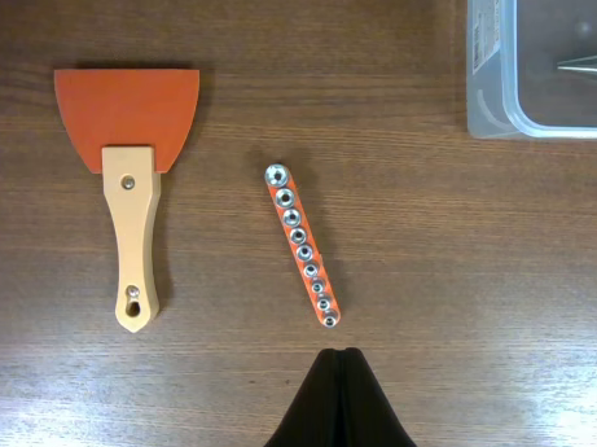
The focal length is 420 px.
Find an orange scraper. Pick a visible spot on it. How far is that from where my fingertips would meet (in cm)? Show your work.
Where the fingertips would meet: at (340, 370), depth ≈ 9.5 cm
Orange scraper: at (128, 108), depth ≈ 28.7 cm
Ahead = object depth - fingertip depth = 28.7 - 9.5 = 19.2 cm
Right of the fingertips ≈ -14.7 cm
Down from the fingertips ≈ -11.1 cm
Distance = √(ahead² + right² + down²) = √(19.2² + (-14.7)² + (-11.1)²) = 26.6 cm
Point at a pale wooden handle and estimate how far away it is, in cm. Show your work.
Position in the image: (131, 179)
Edge pixels: (129, 146), (142, 329)
Apparent span = √((142 - 129)² + (329 - 146)²) = 183 px
Actual span ≈ 12.7 cm
Distance from the camera = focal length × actual span / apparent span = 420 × 12.7 / 183 = 29.1 cm
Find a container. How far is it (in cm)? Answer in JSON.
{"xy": [538, 26], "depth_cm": 30.5}
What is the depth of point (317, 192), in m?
0.307
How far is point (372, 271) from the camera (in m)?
0.312
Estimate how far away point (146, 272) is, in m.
0.296
